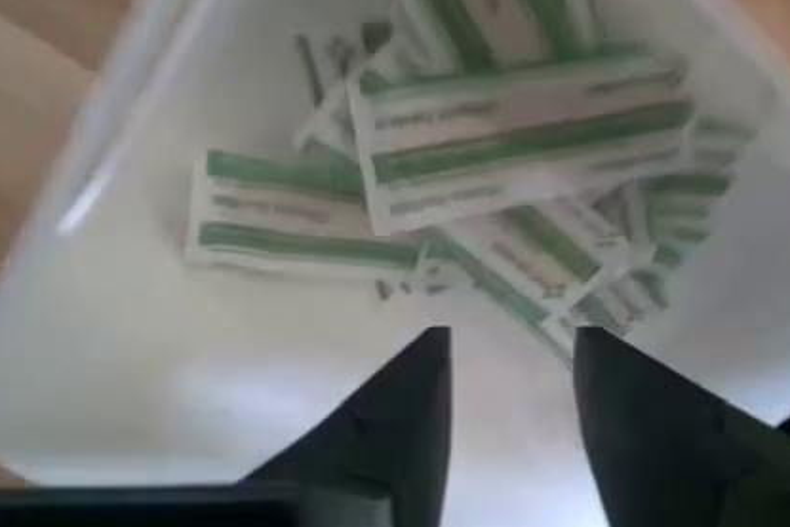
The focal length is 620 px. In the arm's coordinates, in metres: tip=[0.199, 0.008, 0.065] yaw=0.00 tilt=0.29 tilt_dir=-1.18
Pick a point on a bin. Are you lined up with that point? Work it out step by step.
Bin: pixel (90, 214)
Spot straight below the gripper: (473, 161)
Offset right in the picture ≈ -0.106 m
Offset up in the picture ≈ -0.014 m
Picture right, in the arm's axes = (cos(yaw), sin(yaw)) = (cos(0.00), sin(0.00)) = (1.000, 0.000)
Picture up, in the arm's axes = (-sin(yaw), cos(yaw)) = (0.000, 1.000)
Move = offset right * picture right + offset up * picture up = -0.106 * (1.000, 0.000) + (-0.014) * (0.000, 1.000) = (-0.106, -0.014) m
Target = tip + move = (0.199, 0.008) + (-0.106, -0.014) = (0.093, -0.006) m
Distance to move = sqrt((-0.106)^2 + (-0.014)^2) = 0.107 m
Lined up (within 0.02 m)? 0.107 >= 0.02, so no
